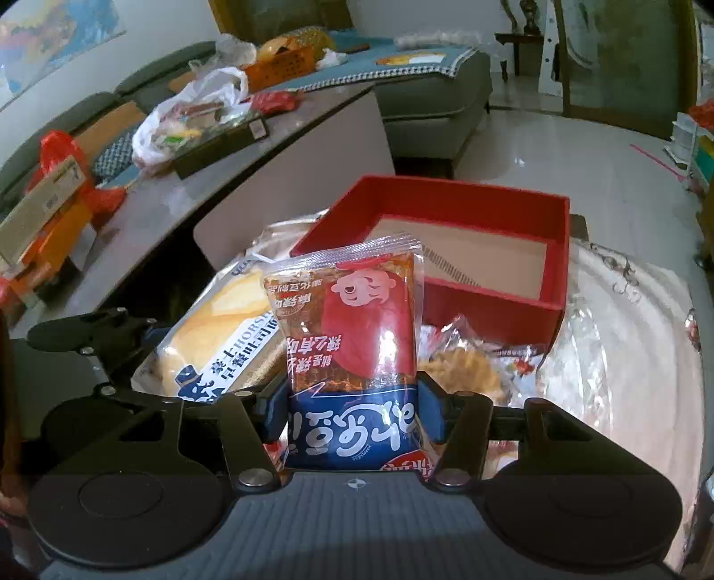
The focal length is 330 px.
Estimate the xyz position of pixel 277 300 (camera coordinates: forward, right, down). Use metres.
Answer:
(0.148, -0.036, -0.001)

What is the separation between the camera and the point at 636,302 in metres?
0.279

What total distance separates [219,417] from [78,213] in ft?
1.820

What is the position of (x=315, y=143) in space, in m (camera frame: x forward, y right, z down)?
(0.583, -0.079, -0.302)

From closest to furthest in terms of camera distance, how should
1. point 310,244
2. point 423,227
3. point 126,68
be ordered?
point 310,244 → point 423,227 → point 126,68

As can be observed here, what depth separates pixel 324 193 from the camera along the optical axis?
2.130 ft

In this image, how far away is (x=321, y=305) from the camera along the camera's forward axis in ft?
0.469

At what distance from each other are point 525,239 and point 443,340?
0.191 meters

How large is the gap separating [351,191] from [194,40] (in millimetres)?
2222

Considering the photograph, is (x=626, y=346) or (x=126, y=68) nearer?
(x=626, y=346)

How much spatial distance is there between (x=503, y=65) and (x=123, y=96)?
244.8 cm

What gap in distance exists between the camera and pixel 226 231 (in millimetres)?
467

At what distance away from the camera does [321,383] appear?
0.417 feet

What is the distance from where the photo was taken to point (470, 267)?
378 millimetres

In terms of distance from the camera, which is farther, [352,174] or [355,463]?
[352,174]

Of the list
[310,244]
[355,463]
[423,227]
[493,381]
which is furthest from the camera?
[423,227]

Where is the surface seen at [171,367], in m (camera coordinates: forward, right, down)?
(0.174, -0.110, 0.039)

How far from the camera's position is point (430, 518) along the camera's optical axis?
0.045 metres

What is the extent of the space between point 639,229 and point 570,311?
0.730 metres

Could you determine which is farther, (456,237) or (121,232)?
(121,232)

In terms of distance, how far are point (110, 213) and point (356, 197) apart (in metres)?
0.559

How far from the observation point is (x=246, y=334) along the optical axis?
0.612 ft

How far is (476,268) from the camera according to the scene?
375mm
